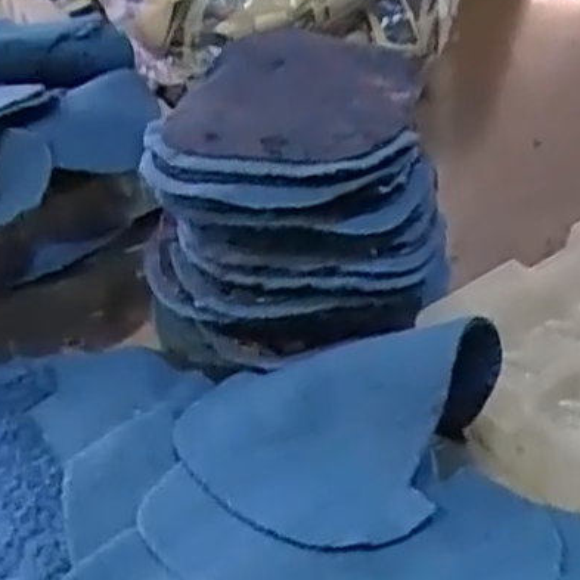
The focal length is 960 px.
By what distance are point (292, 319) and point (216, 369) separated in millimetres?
54

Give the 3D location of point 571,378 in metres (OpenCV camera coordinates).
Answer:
(0.128, 0.040, 0.442)

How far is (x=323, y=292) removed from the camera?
43.7 cm

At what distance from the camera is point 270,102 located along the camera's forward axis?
0.46 meters

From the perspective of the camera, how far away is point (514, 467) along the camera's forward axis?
41.7 centimetres

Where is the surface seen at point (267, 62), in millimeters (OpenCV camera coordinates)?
(-12, -122, 506)

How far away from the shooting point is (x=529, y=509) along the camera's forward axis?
0.38 metres

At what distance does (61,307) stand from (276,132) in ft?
0.62

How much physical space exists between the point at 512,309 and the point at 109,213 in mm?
237

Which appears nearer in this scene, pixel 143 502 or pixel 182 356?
pixel 143 502

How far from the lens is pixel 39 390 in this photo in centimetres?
46.2

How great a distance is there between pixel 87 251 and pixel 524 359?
0.26 metres

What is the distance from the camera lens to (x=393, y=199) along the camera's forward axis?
1.400 ft

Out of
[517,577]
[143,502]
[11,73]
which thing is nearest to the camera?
[517,577]

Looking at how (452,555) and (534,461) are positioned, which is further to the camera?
(534,461)

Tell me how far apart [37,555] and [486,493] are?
0.18 metres

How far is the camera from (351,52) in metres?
0.52

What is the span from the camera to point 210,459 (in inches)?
16.33

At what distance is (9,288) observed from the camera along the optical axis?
0.55 meters

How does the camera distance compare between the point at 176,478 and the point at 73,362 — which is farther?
the point at 73,362

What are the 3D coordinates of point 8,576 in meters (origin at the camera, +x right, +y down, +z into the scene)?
(-0.109, 0.110, 0.381)

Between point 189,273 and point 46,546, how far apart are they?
14.0 cm

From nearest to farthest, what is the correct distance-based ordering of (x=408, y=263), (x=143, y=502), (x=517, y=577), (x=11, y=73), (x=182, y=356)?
(x=517, y=577) → (x=143, y=502) → (x=408, y=263) → (x=182, y=356) → (x=11, y=73)
